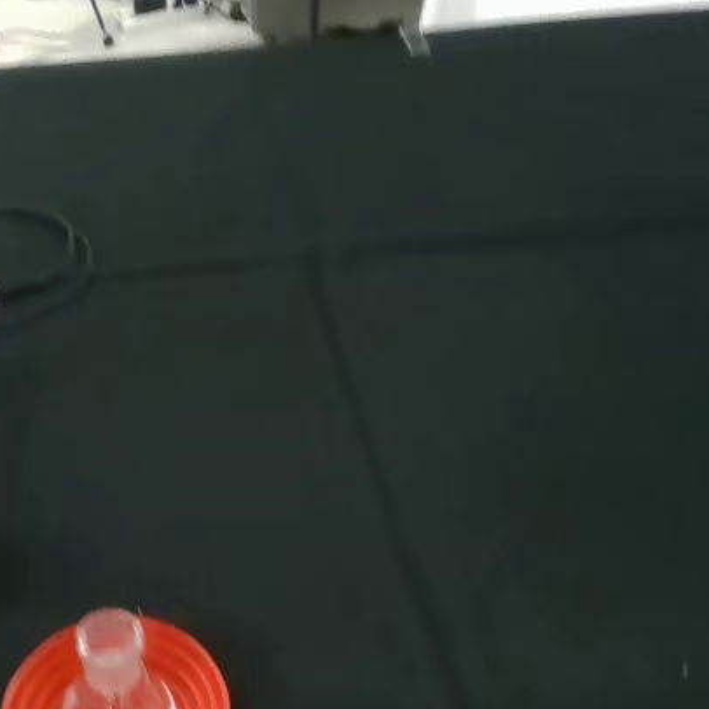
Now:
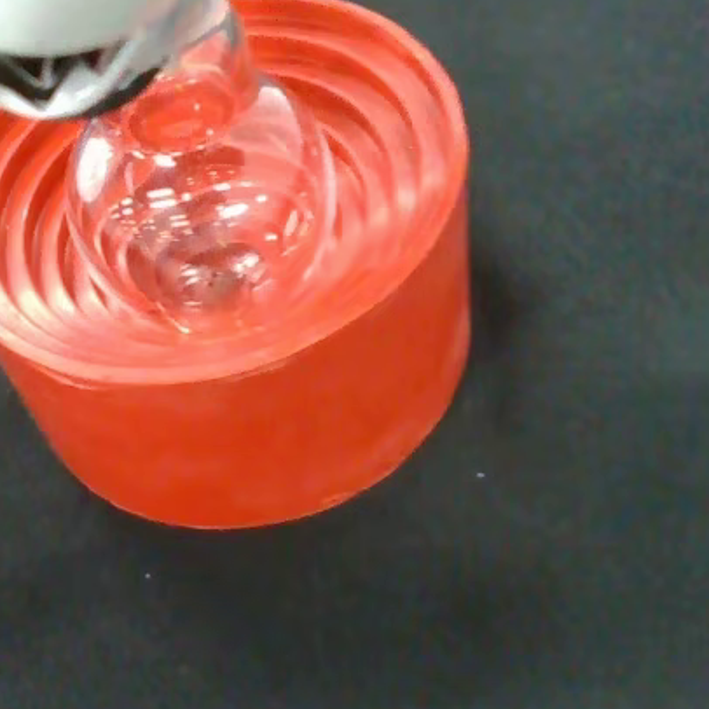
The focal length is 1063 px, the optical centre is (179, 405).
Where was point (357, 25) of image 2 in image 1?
[190, 647]
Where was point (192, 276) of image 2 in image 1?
out of view
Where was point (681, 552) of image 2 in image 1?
out of view
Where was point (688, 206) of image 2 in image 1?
out of view
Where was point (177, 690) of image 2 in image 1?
out of view
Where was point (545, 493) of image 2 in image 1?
out of view
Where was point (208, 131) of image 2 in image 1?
[126, 706]
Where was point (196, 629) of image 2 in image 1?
out of view
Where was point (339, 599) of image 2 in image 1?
out of view
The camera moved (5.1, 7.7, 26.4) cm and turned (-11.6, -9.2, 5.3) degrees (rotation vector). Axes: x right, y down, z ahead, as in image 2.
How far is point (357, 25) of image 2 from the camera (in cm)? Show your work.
In image 1: (190, 647)
Lens distortion: small
Without the rotation = (190, 647) rotated by (11.6, 9.2, -5.3) degrees = (373, 420)
Shift in y = 420 - 25 = 395 px
Pixels from centre = 420 - 405 = 15 px
Depth = (focal length · move down - pixels from centre · move ahead) / shift = (1063 · 7.7 - 15 · 26.4) / 395 = (8185.1 - 396) / 395 = 7789.1 / 395 = 19.7 cm
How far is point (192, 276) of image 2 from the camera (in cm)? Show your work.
In image 1: out of view, so can't triangulate
Depth by eye ≈ 18.7 cm
